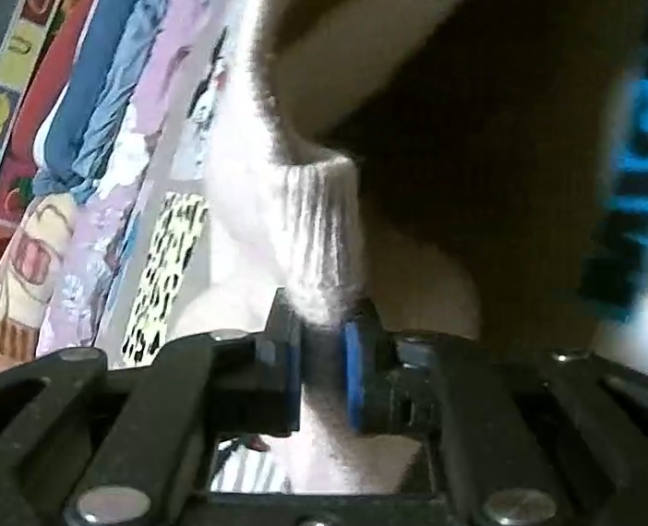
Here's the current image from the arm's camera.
So how far away from us is the spot at (27,253) in this picture in m? Round it.
1.39
What depth would a depth sensor at the camera report for the spot at (175,447) in m? Round it.
0.08
Camera-to-spot at (42,11) range in m? Round it.
1.62
What depth would a depth sensor at the camera report for the spot at (570,336) in m? Round it.
0.22
Can you tell if the spot at (17,81) is more than 1 m away from the camera? Write 1 for yes and 0 for no.
1
